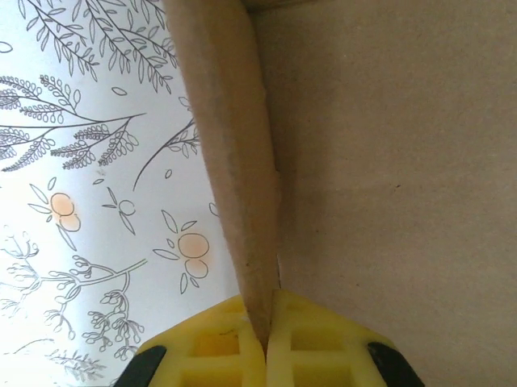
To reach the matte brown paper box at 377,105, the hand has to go right.
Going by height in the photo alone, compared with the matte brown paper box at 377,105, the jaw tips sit lower.
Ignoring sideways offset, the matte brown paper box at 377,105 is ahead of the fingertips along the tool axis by 0.033 m.
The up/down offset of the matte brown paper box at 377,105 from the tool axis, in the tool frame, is 0.054 m up.
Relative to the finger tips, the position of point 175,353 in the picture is lower.
